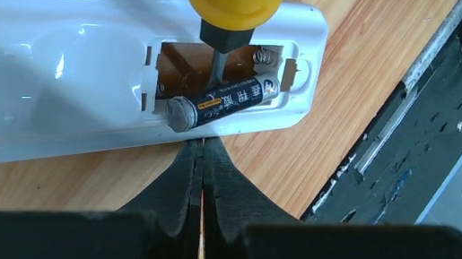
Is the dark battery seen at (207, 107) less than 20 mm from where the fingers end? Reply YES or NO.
NO.

